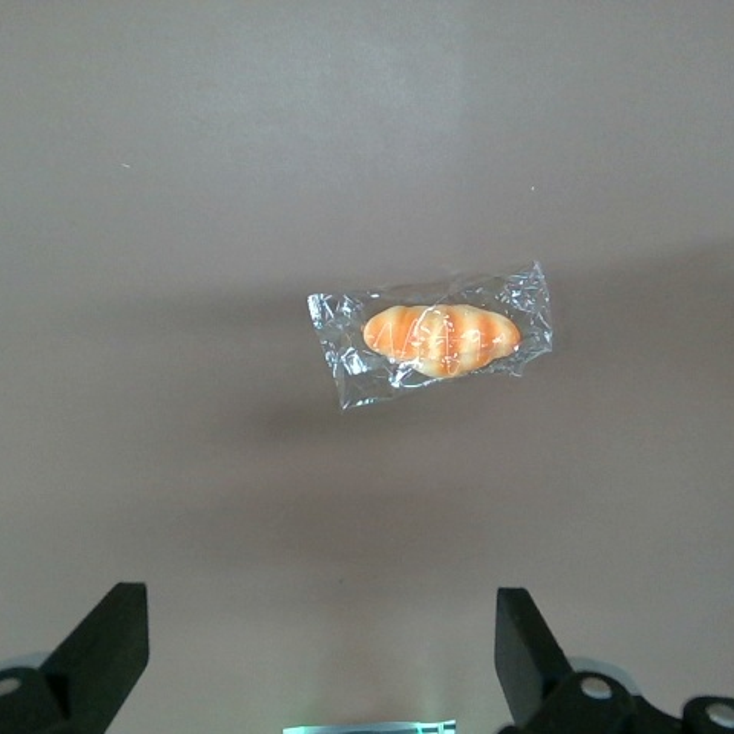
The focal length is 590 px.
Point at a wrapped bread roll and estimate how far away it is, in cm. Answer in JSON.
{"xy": [442, 337], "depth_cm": 49.3}
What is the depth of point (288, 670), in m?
0.646
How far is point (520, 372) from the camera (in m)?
0.539
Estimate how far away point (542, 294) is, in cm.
51.8
